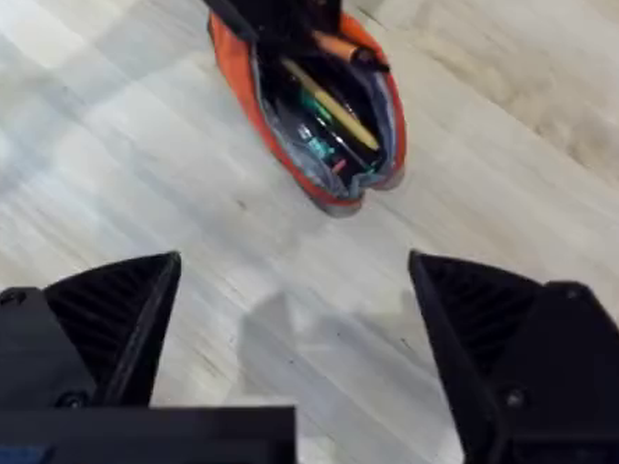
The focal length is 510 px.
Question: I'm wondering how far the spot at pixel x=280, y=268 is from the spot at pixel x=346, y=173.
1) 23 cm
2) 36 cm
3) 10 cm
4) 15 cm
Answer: 3

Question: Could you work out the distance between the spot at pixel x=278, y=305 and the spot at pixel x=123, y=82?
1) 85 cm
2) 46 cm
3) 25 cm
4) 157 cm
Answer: 3

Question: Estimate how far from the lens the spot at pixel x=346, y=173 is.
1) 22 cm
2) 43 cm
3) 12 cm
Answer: 2

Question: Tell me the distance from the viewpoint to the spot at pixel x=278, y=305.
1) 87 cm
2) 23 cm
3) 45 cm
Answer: 3

